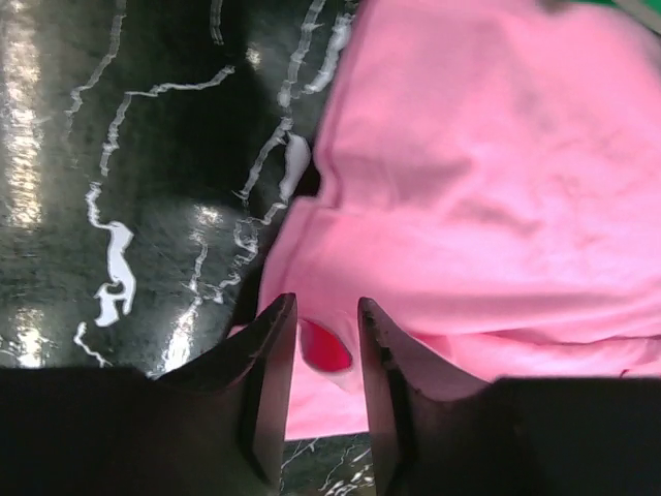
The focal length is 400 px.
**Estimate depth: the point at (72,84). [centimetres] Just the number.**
12

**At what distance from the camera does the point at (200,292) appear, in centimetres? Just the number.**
18

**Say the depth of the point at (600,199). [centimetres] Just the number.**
24

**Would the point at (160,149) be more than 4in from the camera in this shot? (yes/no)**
yes

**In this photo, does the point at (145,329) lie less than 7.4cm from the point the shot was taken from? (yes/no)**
no

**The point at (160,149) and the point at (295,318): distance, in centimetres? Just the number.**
7

